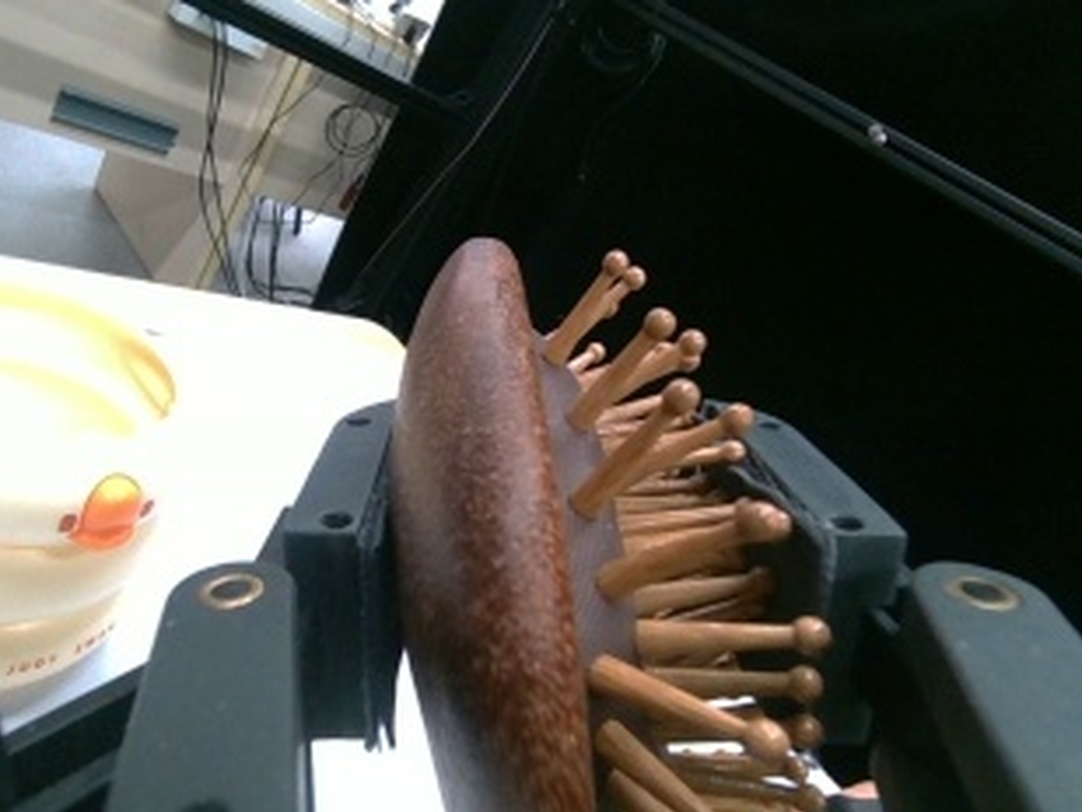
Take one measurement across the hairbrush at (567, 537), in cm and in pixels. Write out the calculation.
Physical size ≈ 4.4 cm
Endpoints: (397, 541), (789, 534)
Apparent size = √((789 - 397)² + (541 - 534)²) = 392 px
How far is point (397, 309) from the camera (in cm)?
157.3
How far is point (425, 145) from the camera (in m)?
1.425
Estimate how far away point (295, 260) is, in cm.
211.3
